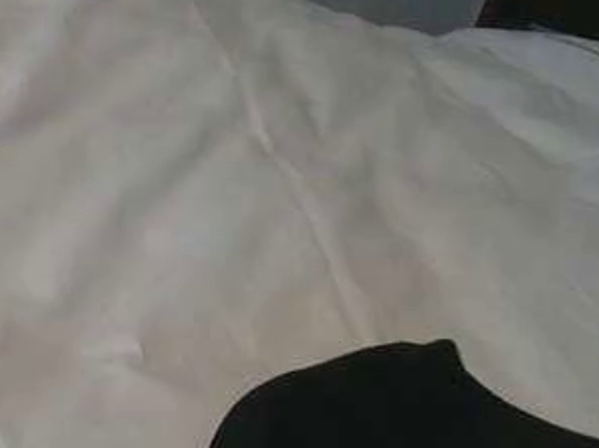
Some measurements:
- the surface at 557,57 camera depth: 138.7 centimetres
- the surface at 460,247 camera depth: 54.6 centimetres
- the surface at 138,7 camera depth: 87.8 centimetres
